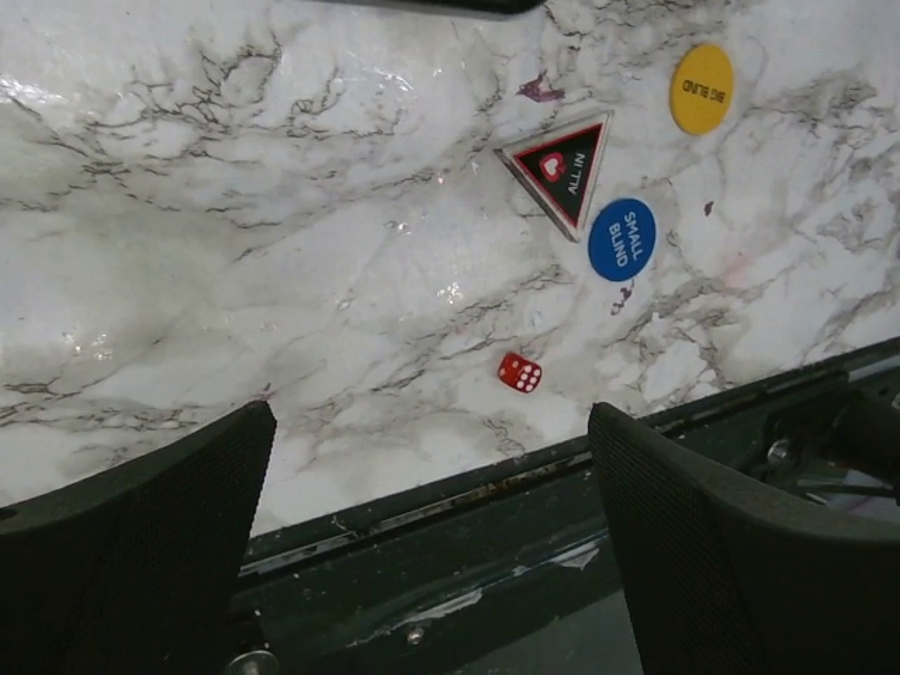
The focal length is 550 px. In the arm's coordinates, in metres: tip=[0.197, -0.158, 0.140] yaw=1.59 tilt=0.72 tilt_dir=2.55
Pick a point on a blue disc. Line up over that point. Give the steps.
Blue disc: at (623, 235)
Spot straight below the gripper: (316, 311)
Offset right in the image ≈ 0.181 m
Offset up in the image ≈ 0.027 m
Image right, in the arm's axes = (cos(yaw), sin(yaw)) = (cos(1.59), sin(1.59)) = (-0.019, 1.000)
Image up, in the arm's axes = (-sin(yaw), cos(yaw)) = (-1.000, -0.019)
Move = offset right × image right + offset up × image up = 0.181 × (-0.019, 1.000) + 0.027 × (-1.000, -0.019) = (-0.030, 0.180) m
New position = tip + move = (0.197, -0.158) + (-0.030, 0.180) = (0.167, 0.022) m
Length of the move = √((-0.030)² + 0.180²) = 0.182 m
Lined up before moving (within 0.02 m)? 0.182 ≥ 0.02, so no
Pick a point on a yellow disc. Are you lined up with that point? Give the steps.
Yellow disc: at (705, 78)
Spot straight below the gripper: (316, 311)
Offset right in the image ≈ 0.230 m
Offset up in the image ≈ 0.114 m
Image right, in the arm's axes = (cos(yaw), sin(yaw)) = (cos(1.59), sin(1.59)) = (-0.019, 1.000)
Image up, in the arm's axes = (-sin(yaw), cos(yaw)) = (-1.000, -0.019)
Move = offset right × image right + offset up × image up = 0.230 × (-0.019, 1.000) + 0.114 × (-1.000, -0.019) = (-0.118, 0.228) m
New position = tip + move = (0.197, -0.158) + (-0.118, 0.228) = (0.079, 0.070) m
Length of the move = √((-0.118)² + 0.228²) = 0.257 m
Lined up (within 0.02 m)? 0.257 ≥ 0.02, so no
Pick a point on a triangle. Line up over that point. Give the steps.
Triangle: at (554, 162)
Spot straight below the gripper: (316, 311)
Offset right in the image ≈ 0.126 m
Offset up in the image ≈ 0.067 m
Image right, in the arm's axes = (cos(yaw), sin(yaw)) = (cos(1.59), sin(1.59)) = (-0.019, 1.000)
Image up, in the arm's axes = (-sin(yaw), cos(yaw)) = (-1.000, -0.019)
Move = offset right × image right + offset up × image up = 0.126 × (-0.019, 1.000) + 0.067 × (-1.000, -0.019) = (-0.069, 0.125) m
New position = tip + move = (0.197, -0.158) + (-0.069, 0.125) = (0.128, -0.033) m
Length of the move = √((-0.069)² + 0.125²) = 0.143 m
Lined up before moving (within 0.02 m)? 0.143 ≥ 0.02, so no
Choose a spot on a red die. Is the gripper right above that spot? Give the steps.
Red die: at (516, 373)
Spot straight below the gripper: (316, 311)
Offset right in the image ≈ 0.104 m
Offset up in the image ≈ -0.044 m
Image right, in the arm's axes = (cos(yaw), sin(yaw)) = (cos(1.59), sin(1.59)) = (-0.019, 1.000)
Image up, in the arm's axes = (-sin(yaw), cos(yaw)) = (-1.000, -0.019)
Move = offset right × image right + offset up × image up = 0.104 × (-0.019, 1.000) + (-0.044) × (-1.000, -0.019) = (0.042, 0.105) m
New position = tip + move = (0.197, -0.158) + (0.042, 0.105) = (0.239, -0.053) m
Length of the move = √(0.042² + 0.105²) = 0.113 m
Lined up (within 0.02 m)? 0.113 ≥ 0.02, so no
